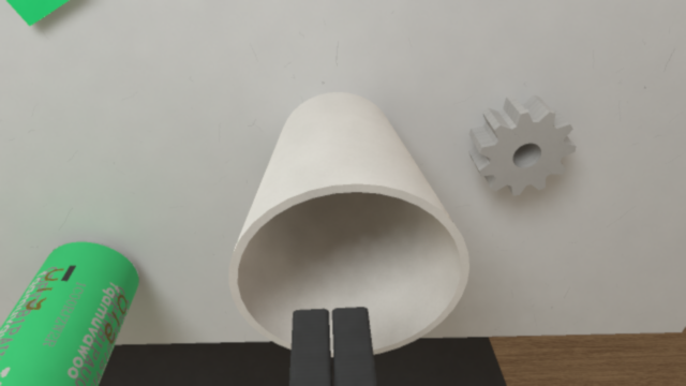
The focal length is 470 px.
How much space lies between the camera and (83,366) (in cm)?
22.4

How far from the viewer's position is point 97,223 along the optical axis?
271mm

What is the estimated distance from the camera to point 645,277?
32.3 cm

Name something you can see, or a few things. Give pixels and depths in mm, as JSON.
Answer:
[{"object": "can", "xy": [68, 317], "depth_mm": 231}, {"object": "cup", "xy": [346, 229], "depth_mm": 241}]

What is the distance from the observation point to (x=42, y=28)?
20.9 cm

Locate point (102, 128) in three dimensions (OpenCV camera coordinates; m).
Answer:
(-0.121, -0.033, 0.238)

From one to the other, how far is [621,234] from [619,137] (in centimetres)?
7.4

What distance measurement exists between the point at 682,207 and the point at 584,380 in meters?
1.540

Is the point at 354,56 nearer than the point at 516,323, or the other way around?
the point at 354,56

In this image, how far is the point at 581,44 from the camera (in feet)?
0.744

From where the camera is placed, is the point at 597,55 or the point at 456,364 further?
the point at 456,364

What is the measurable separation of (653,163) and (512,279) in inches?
4.27

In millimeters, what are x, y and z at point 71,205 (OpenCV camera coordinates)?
(-151, 7, 263)

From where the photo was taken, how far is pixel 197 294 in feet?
1.011

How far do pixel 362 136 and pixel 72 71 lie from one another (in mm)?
144

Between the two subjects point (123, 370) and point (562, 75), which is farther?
point (123, 370)

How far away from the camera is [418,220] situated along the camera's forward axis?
8.22 inches

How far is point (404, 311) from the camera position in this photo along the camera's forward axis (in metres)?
0.196
